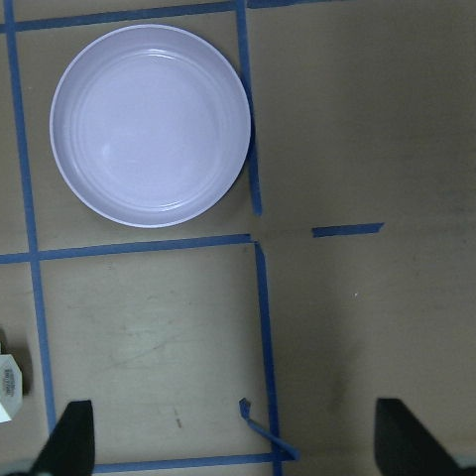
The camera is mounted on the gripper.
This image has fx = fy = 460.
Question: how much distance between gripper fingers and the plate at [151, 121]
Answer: about 36.9 centimetres

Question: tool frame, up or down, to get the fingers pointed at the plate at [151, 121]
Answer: up

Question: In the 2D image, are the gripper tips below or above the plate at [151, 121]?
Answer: below

